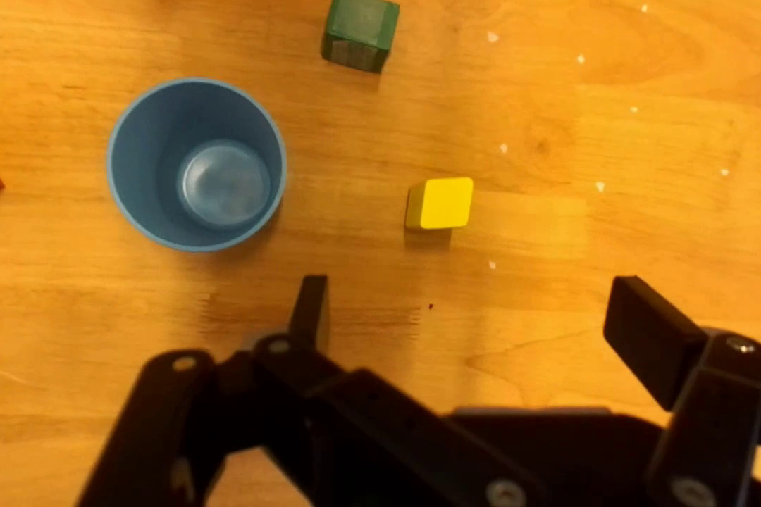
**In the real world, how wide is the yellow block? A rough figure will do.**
4 centimeters

